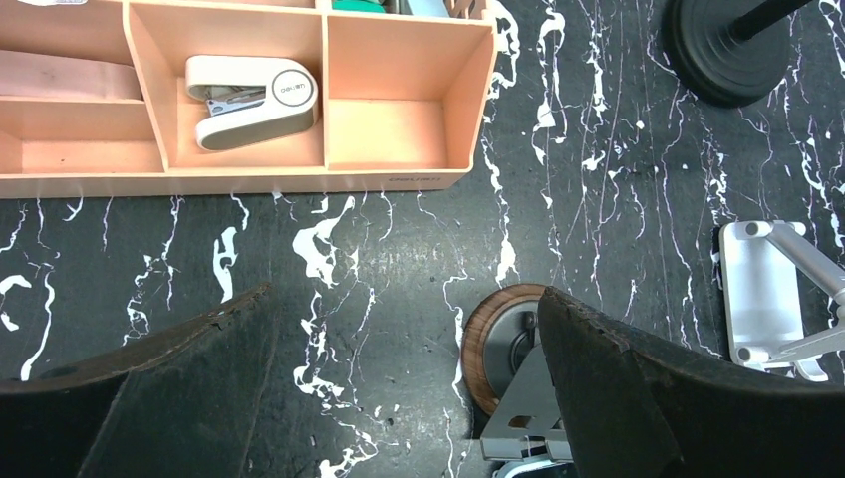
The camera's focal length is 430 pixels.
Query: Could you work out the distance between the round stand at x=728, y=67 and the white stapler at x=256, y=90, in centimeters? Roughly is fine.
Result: 35 centimeters.
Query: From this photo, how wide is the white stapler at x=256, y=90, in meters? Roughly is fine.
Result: 0.06 meters.
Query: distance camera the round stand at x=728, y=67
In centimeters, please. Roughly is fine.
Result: 33 centimeters.
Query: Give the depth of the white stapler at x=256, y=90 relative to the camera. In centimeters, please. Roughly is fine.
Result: 22 centimeters.
